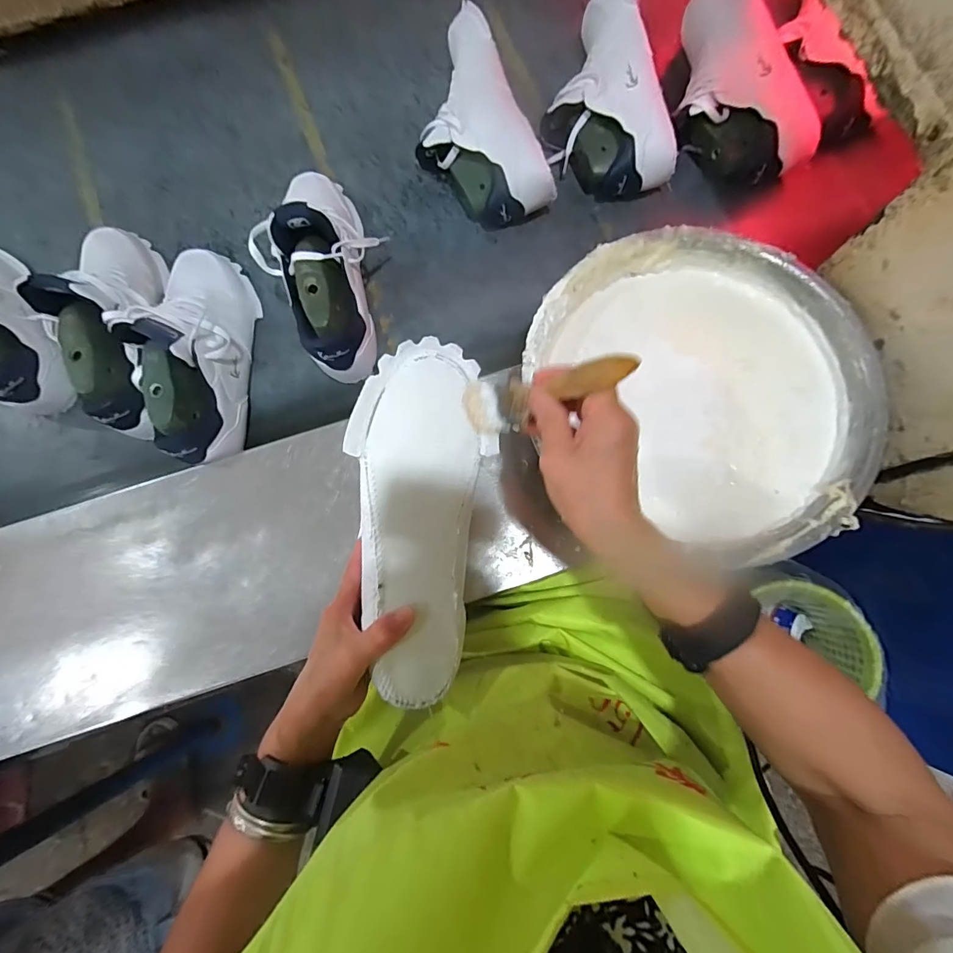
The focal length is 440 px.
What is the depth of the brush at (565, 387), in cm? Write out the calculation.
Edge pixels: (462, 399), (640, 363)
Actual span across the view ≈ 13.0 cm
Span in the image = √((640 − 462)² + (399 − 363)²) = 182 px
Depth = focal length × actual span / span in the image = 440 × 13.0 / 182 = 31.4 cm
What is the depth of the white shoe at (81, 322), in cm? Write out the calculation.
Edge pixels: (107, 226), (107, 426)
Actual span across the view ≈ 23.1 cm
Span in the image = 426 − 226 = 200 px
Depth = focal length × actual span / span in the image = 440 × 23.1 / 200 = 50.8 cm
